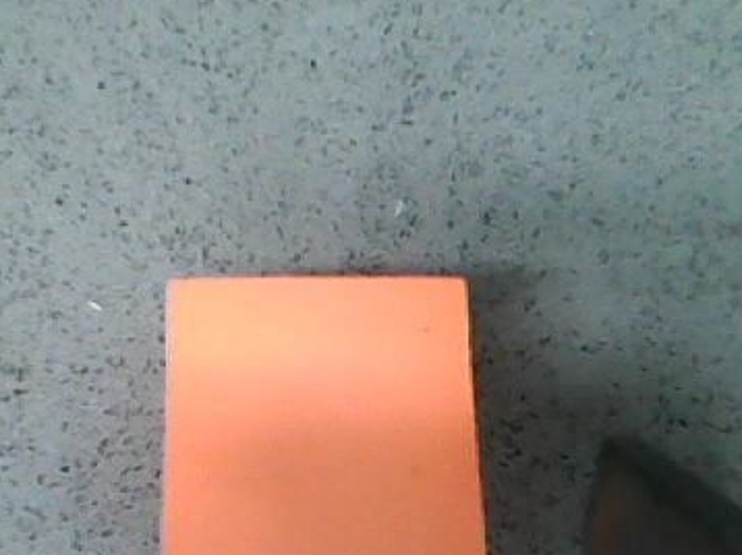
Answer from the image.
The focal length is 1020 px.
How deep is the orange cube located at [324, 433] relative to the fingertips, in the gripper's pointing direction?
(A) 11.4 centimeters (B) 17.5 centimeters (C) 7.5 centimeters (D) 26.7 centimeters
(C) 7.5 centimeters
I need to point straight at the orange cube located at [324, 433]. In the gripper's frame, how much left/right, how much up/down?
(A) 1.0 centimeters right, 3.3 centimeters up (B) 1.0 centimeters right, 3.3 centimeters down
(B) 1.0 centimeters right, 3.3 centimeters down
